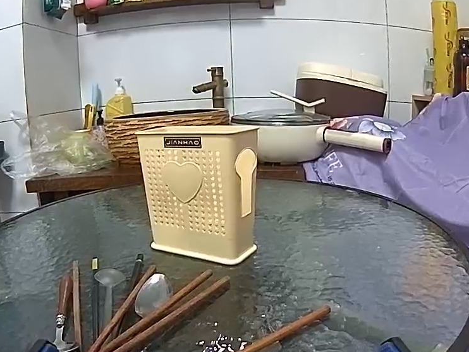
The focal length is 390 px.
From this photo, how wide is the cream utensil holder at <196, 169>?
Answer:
0.138 metres
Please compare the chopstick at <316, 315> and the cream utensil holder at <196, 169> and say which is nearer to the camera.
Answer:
the chopstick
